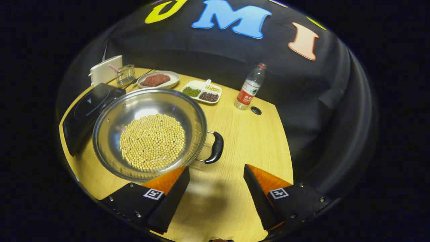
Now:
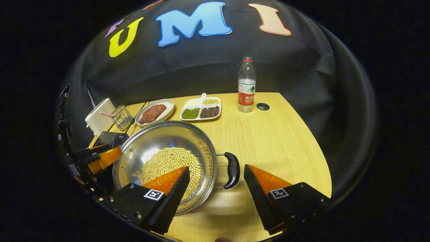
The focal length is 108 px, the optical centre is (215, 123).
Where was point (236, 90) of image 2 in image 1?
[239, 88]
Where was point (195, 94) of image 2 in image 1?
[200, 78]
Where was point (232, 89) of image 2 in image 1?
[236, 86]
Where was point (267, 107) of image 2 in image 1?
[259, 113]
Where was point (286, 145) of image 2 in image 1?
[264, 147]
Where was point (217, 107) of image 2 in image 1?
[216, 95]
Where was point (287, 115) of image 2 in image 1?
[274, 124]
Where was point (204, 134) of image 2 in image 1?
[202, 113]
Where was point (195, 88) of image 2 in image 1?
[203, 73]
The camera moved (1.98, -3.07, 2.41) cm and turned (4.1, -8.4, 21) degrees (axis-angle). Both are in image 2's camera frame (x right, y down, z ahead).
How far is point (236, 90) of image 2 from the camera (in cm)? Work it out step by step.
Match in image 1: (239, 88)
Lens distortion: too large to triangulate
Depth ≈ 51.8 cm
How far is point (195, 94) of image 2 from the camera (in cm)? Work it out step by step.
Match in image 1: (200, 78)
Lens distortion: too large to triangulate
Depth ≈ 55.3 cm
